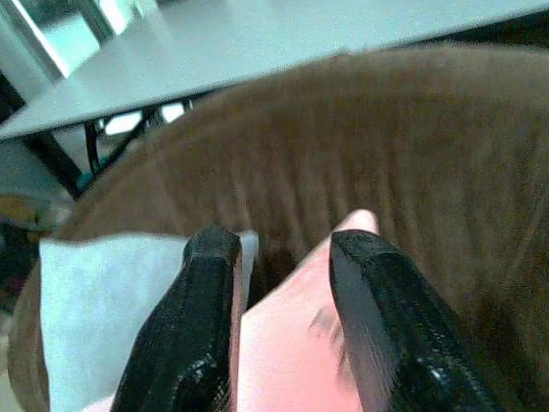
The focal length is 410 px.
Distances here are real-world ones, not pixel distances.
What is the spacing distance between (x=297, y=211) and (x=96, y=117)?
0.475m

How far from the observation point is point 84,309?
43.3 centimetres

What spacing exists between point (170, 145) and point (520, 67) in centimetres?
42.4

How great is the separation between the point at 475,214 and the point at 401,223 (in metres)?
0.075

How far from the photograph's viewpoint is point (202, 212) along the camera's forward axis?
0.552 m

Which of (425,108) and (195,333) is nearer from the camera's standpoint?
(195,333)

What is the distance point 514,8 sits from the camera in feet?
1.559

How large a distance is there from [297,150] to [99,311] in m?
0.289

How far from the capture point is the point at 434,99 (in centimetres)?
42.6

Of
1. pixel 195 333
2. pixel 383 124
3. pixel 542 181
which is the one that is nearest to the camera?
pixel 195 333

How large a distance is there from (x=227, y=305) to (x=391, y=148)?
0.410 meters

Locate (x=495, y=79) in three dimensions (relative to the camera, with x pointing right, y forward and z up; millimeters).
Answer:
(217, 408, 124)

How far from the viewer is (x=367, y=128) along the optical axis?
0.457 m

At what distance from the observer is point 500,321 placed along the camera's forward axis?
42.2 centimetres

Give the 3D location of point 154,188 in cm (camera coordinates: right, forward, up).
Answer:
(-16.9, 56.8, 2.4)

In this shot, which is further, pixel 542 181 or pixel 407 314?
pixel 542 181

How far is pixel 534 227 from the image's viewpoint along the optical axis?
377mm

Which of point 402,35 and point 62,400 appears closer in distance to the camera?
point 62,400

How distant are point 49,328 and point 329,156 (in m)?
0.377

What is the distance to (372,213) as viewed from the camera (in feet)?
1.528

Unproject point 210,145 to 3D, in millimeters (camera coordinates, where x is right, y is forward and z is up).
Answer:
(-86, 545, 81)

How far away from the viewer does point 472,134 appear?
404 mm

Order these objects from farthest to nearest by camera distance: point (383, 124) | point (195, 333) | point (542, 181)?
point (383, 124) → point (542, 181) → point (195, 333)
